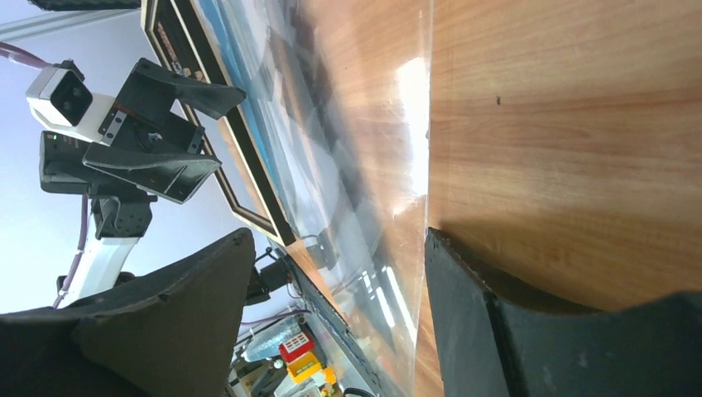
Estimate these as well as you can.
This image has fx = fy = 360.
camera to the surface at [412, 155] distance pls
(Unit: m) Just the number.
0.136

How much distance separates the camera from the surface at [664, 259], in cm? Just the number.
6.9

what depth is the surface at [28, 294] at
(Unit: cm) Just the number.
94.0

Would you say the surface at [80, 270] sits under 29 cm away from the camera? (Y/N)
N

